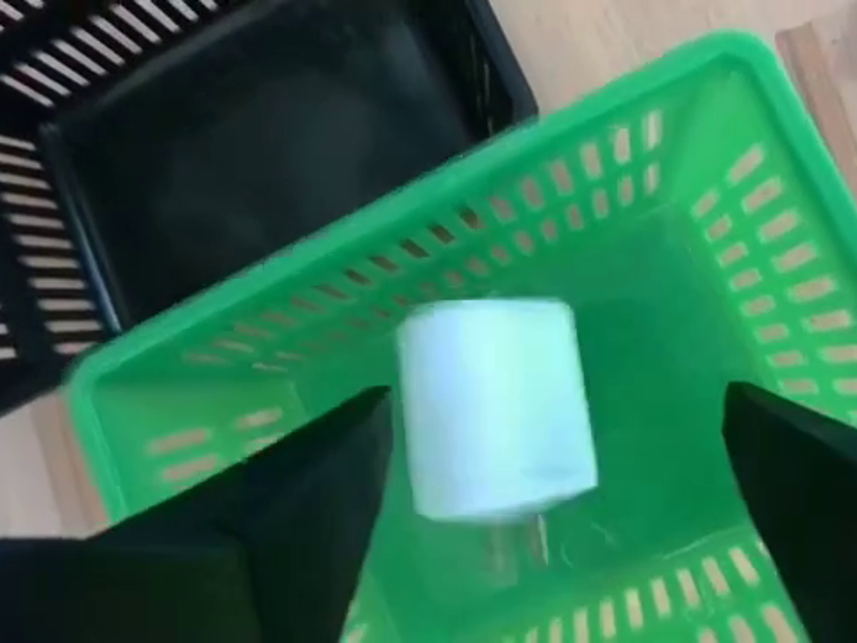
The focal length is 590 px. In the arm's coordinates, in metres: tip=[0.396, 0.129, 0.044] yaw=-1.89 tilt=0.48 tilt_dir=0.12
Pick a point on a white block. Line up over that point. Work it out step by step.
White block: at (491, 411)
Going straight down, the gripper lands at: (588, 405)
Error right in the image ≈ -0.021 m
Error up in the image ≈ -0.001 m
Image right, in the arm's axes = (cos(yaw), sin(yaw)) = (cos(-1.89), sin(-1.89)) = (-0.314, -0.949)
Image up, in the arm's axes = (-sin(yaw), cos(yaw)) = (0.949, -0.314)
Move = error right * image right + error up * image up = -0.021 * (-0.314, -0.949) + (-0.001) * (0.949, -0.314) = (0.006, 0.020) m
Target = tip + move = (0.396, 0.129) + (0.006, 0.020) = (0.402, 0.149) m
Distance to move = sqrt(0.006^2 + 0.020^2) = 0.021 m
Already lined up (within 0.02 m)? 0.021 >= 0.02, so no
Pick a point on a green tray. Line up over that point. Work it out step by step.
Green tray: at (788, 284)
Going straight down, the gripper lands at: (588, 405)
Error right in the image ≈ 0.043 m
Error up in the image ≈ 0.027 m
Image right, in the arm's axes = (cos(yaw), sin(yaw)) = (cos(-1.89), sin(-1.89)) = (-0.314, -0.949)
Image up, in the arm's axes = (-sin(yaw), cos(yaw)) = (0.949, -0.314)
Move = error right * image right + error up * image up = 0.043 * (-0.314, -0.949) + 0.027 * (0.949, -0.314) = (0.012, -0.049) m
Target = tip + move = (0.396, 0.129) + (0.012, -0.049) = (0.408, 0.080) m
Distance to move = sqrt(0.012^2 + (-0.049)^2) = 0.050 m
Already lined up (within 0.02 m)? 0.050 >= 0.02, so no
